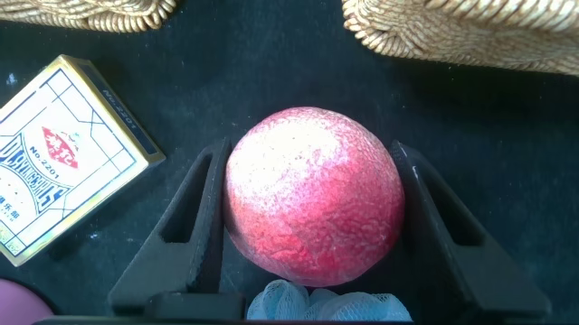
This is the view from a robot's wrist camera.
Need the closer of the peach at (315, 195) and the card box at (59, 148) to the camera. Going with the peach.
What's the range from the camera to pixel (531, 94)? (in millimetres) 132 millimetres, roughly.
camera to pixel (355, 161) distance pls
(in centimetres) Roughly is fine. Looks like 10 centimetres.
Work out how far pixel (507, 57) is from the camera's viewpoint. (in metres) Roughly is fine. Close to 0.11 metres.
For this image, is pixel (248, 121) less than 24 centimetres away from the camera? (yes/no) Yes
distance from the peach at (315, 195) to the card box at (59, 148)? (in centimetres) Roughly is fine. That's roughly 12 centimetres.
